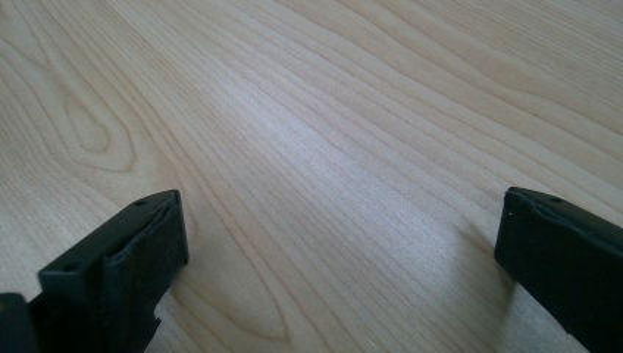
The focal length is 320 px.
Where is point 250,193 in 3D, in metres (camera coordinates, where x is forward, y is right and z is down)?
(0.104, -0.020, 0.006)

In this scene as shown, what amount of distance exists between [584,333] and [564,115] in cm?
8.9

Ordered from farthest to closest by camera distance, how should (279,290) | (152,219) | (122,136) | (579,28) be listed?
(579,28) → (122,136) → (279,290) → (152,219)

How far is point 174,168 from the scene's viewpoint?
0.108m

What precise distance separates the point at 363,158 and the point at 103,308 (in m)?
0.083

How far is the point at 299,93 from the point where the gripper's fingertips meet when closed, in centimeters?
4.2

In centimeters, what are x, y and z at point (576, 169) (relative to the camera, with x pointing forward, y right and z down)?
(10.8, 9.1, -0.2)

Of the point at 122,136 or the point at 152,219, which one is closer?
the point at 152,219

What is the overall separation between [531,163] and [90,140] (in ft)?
0.510

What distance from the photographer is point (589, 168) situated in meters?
0.108

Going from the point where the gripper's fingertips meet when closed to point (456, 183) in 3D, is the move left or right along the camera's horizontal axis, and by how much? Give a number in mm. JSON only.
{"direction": "right", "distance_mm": 39}

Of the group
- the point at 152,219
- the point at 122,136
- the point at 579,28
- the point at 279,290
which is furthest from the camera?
the point at 579,28

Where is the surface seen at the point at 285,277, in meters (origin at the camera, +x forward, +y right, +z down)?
(0.092, -0.007, 0.029)

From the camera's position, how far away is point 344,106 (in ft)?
0.396

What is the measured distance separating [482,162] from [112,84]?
0.468ft

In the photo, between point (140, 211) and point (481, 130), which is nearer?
point (140, 211)

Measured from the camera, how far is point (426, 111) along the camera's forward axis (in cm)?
12.0

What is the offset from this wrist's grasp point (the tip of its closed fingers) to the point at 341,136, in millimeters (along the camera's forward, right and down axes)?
(2, 2, -21)

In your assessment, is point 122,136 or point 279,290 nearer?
point 279,290

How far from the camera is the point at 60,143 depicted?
0.114 metres

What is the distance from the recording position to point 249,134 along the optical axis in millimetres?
115

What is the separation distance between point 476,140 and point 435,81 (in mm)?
29

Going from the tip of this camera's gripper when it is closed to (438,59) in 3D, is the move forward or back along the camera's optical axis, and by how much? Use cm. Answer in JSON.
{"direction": "forward", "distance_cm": 2.0}

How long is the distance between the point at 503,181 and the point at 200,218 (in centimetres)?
10.0

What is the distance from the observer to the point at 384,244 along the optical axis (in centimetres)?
9.6

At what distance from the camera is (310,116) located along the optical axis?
0.388 feet

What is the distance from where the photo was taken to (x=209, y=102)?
0.122 meters
